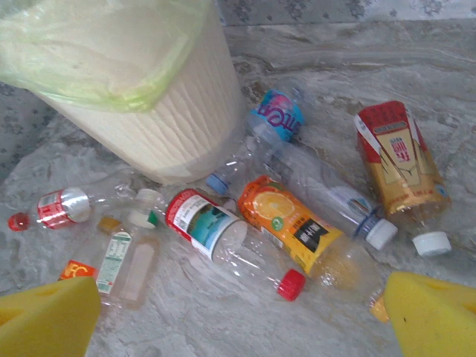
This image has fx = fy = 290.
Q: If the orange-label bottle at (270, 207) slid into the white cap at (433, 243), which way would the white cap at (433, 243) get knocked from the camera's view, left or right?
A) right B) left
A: A
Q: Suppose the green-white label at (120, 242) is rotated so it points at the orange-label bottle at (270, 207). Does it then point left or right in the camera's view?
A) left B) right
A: B
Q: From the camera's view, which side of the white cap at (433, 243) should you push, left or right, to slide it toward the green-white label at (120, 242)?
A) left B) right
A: B
